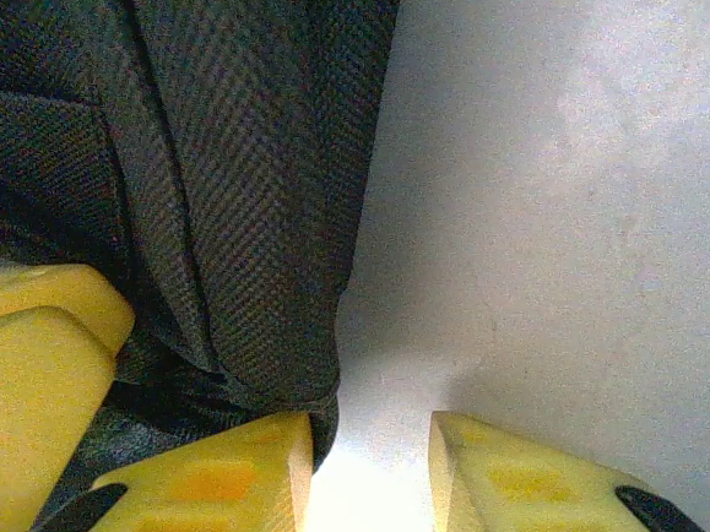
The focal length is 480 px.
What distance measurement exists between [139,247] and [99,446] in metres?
0.05

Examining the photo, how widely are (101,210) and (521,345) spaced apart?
76 millimetres

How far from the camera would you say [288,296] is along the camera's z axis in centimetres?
6.9

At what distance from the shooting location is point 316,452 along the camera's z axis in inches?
3.75

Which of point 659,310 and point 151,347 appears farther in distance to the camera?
point 151,347

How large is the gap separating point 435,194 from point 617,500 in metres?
0.05

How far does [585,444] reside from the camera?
74 millimetres

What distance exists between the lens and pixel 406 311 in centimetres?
9.0

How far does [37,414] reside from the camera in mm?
61

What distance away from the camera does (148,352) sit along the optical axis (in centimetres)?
9.7

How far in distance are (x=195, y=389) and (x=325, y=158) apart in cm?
5.8

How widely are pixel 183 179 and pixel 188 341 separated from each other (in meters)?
0.03

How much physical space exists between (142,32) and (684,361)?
0.255 ft

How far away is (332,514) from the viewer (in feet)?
0.47

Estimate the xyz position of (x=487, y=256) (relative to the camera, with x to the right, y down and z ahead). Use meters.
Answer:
(0.020, -0.001, 0.074)

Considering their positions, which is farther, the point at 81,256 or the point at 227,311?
the point at 81,256

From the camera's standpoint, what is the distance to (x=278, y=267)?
0.217ft

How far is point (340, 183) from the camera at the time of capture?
0.224 feet

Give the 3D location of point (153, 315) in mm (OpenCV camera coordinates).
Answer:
(-37, 9, 89)

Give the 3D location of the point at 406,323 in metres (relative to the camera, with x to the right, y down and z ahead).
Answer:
(0.010, 0.011, 0.091)
